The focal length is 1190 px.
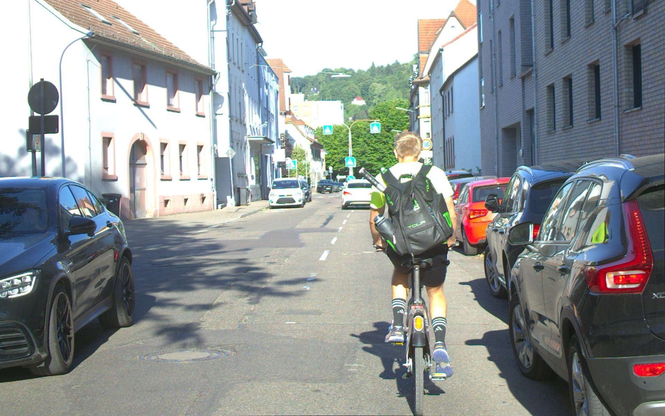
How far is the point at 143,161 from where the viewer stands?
157 ft

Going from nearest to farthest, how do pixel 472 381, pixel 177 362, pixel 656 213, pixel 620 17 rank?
pixel 656 213, pixel 472 381, pixel 177 362, pixel 620 17

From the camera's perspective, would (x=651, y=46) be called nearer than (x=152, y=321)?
No

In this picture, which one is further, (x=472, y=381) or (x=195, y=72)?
(x=195, y=72)

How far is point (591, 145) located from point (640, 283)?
22.0 meters

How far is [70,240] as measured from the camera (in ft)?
34.0

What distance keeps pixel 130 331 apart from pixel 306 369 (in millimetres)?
3151

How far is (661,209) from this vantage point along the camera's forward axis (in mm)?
6061

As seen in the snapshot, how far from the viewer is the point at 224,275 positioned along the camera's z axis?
18529mm

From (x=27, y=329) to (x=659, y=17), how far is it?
1439 centimetres

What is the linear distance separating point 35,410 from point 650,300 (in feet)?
13.9

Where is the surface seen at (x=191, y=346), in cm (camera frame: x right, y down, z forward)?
(-126, 129, 1084)

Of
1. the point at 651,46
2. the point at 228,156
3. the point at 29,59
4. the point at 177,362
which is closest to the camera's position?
the point at 177,362

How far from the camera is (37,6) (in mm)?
42571

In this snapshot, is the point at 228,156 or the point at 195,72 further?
the point at 228,156

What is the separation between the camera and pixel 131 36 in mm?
47344

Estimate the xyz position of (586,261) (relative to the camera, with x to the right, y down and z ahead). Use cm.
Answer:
(143, 32, 661)

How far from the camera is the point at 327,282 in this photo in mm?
17082

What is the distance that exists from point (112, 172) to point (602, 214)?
126 feet

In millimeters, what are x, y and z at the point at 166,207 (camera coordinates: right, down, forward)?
(-6848, 155, 49612)

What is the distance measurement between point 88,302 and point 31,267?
81 cm

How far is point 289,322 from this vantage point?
12.7 m

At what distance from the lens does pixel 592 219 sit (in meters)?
6.95
